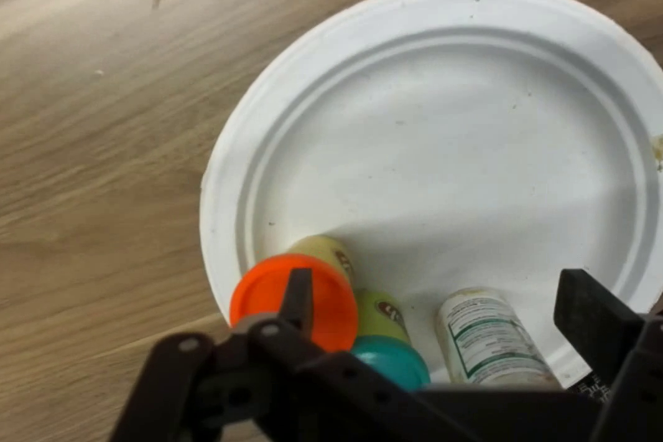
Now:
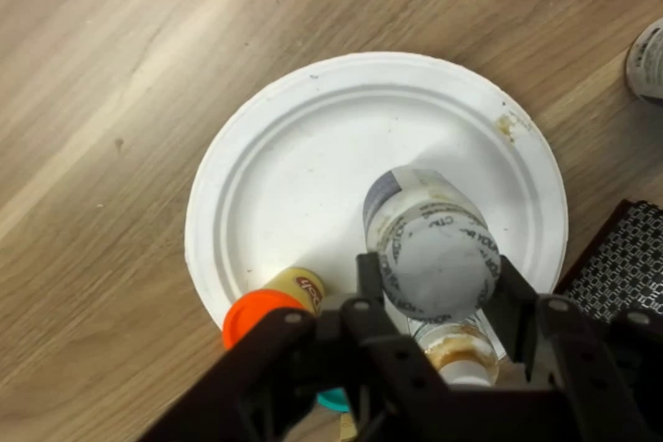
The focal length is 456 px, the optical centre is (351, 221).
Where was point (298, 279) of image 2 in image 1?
[338, 254]
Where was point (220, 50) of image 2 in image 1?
out of view
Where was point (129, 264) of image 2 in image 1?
[112, 165]
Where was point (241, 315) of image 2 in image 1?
[266, 281]
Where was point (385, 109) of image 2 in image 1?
[523, 77]
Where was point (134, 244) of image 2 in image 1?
[129, 141]
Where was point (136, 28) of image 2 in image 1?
out of view
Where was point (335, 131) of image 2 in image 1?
[450, 83]
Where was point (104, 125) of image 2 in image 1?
out of view
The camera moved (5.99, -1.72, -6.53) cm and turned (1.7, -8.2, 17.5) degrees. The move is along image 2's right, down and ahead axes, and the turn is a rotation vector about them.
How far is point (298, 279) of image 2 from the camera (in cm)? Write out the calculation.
Same point in image 1: (338, 254)
Lens distortion: small
Without the rotation = (338, 254) rotated by (-1.7, 8.2, -17.5) degrees = (415, 260)
Shift in x = 415 - 298 = 117 px
Pixels from centre = 415 - 351 = 64 px
Depth = (focal length · move right - pixels from centre · move ahead) / shift = (456 · 5.99 - 64 · (-6.53)) / 117 = (2731.44 - (-417.92)) / 117 = 3149.36 / 117 = 26.9 cm
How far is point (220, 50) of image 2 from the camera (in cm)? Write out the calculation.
Same point in image 1: out of view, so can't triangulate
Depth ≈ 24.5 cm
